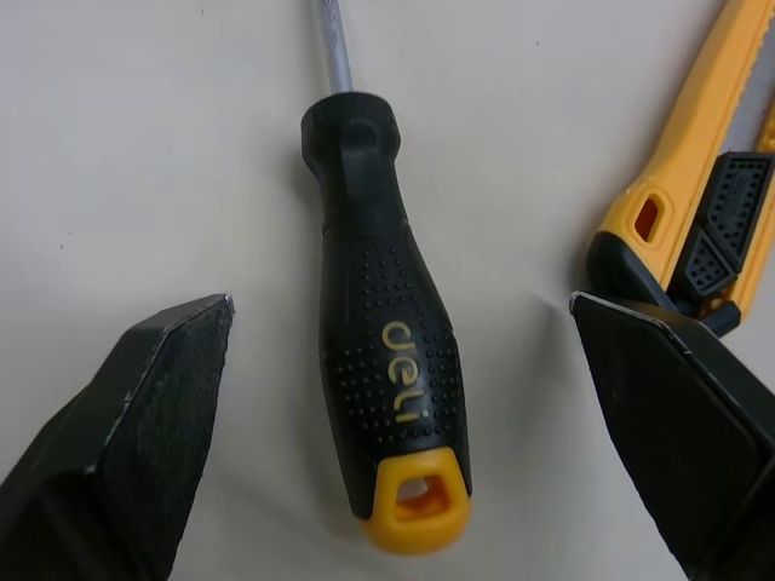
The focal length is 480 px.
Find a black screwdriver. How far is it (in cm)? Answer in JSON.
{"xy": [391, 374], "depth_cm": 7.9}
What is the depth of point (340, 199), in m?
0.091
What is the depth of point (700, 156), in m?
0.114
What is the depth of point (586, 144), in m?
0.122
